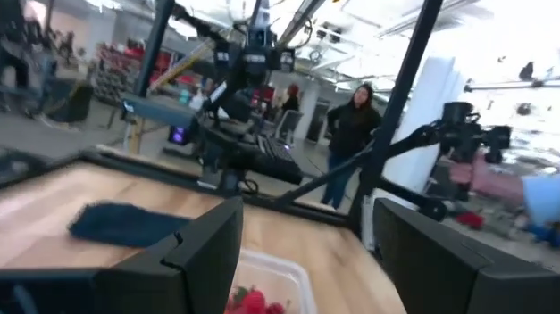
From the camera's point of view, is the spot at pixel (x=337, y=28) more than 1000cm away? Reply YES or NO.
NO
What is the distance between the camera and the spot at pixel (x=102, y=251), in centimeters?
40.4cm or so.
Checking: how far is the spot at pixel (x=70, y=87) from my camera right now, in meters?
The camera is 3.435m from the spot at pixel (x=70, y=87).
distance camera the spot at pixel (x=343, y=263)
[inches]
Estimated at 23.9in.
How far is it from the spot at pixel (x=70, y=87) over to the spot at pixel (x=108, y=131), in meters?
Close to 0.641m.
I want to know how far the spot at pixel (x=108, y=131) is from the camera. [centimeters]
About 372.0cm from the camera.
